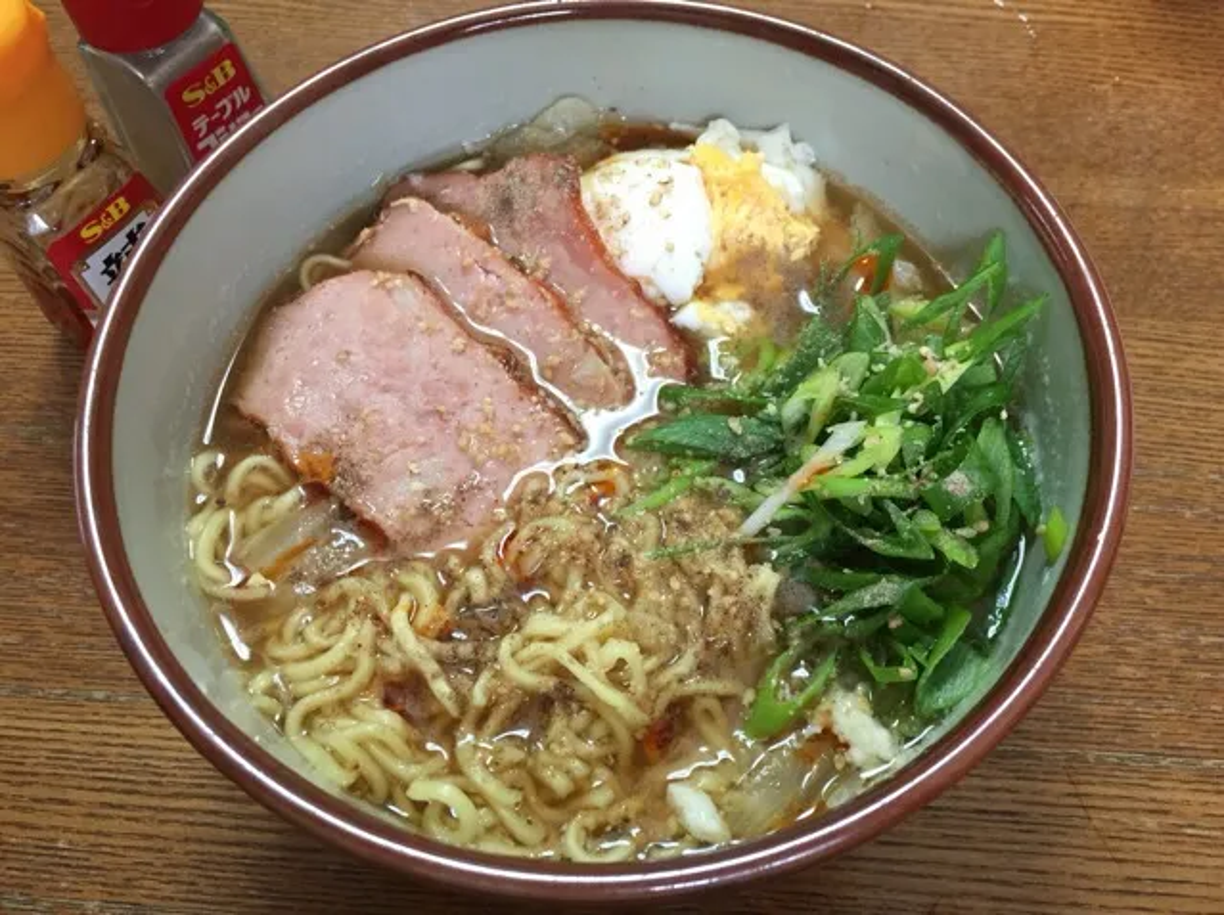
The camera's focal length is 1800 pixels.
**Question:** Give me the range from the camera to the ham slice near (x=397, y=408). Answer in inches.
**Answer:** 14.6 in.

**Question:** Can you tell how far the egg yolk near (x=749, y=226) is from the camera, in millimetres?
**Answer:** 389 mm.

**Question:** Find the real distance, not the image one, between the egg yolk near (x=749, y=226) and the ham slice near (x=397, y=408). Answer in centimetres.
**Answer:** 8.6 cm.

